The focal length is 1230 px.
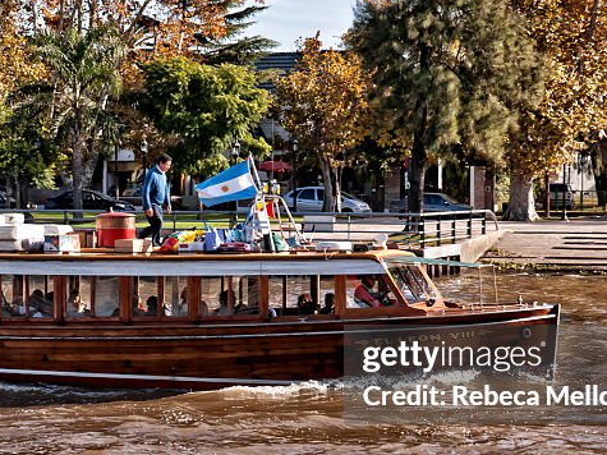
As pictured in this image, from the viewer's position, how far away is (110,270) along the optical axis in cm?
1795

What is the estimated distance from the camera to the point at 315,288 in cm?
1801

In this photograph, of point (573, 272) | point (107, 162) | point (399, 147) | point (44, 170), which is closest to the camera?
point (573, 272)

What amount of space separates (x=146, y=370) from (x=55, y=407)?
1.49 meters

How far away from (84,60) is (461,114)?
1337cm

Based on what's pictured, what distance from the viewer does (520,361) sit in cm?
1876

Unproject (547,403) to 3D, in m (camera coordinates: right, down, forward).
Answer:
(3.57, 2.58, 18.39)

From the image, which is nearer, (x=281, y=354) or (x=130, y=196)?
(x=281, y=354)

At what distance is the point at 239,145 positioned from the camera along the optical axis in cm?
4649

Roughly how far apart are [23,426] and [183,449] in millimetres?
2526

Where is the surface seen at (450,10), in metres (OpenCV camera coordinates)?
(4.43, -6.56, 37.71)

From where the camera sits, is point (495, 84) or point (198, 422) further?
point (495, 84)

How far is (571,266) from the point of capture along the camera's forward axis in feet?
115

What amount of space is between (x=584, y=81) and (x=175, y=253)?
26415 mm

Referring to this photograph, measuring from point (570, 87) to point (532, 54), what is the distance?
237 centimetres

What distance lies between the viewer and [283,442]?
15.5 metres

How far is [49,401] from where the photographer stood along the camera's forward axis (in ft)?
58.1

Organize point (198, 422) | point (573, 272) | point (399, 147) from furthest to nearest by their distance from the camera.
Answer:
point (399, 147), point (573, 272), point (198, 422)

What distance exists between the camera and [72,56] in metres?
42.4

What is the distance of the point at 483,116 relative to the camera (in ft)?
125

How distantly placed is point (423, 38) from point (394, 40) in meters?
0.88

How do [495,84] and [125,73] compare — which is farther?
[125,73]

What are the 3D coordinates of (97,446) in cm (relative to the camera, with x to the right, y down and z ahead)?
(-255, 272, 1514)
